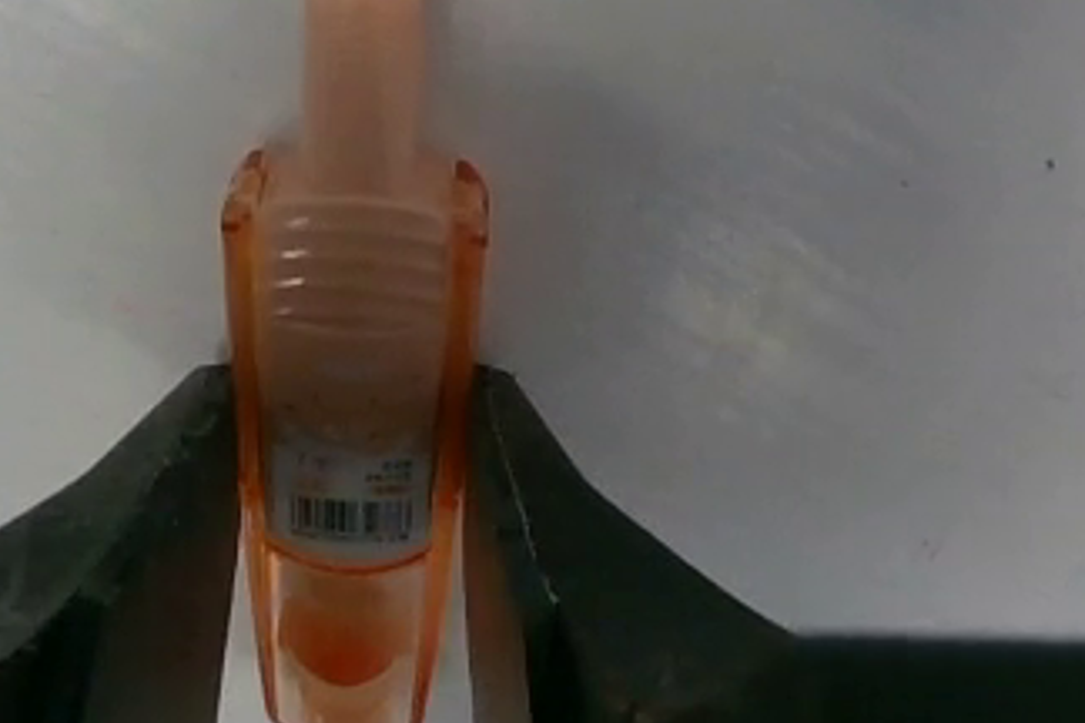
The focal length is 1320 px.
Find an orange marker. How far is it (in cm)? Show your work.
Position in the image: (353, 225)
Opposite edges: (229, 301), (477, 301)
Size in the image = 477 - 229 = 248 px
Physical size: about 2.6 cm
Distance from the camera = focal length * physical size / size in the image = 1320 * 2.6 / 248 = 13.8 cm
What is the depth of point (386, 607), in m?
0.152
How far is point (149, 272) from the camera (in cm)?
14.2
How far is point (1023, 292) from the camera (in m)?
0.134
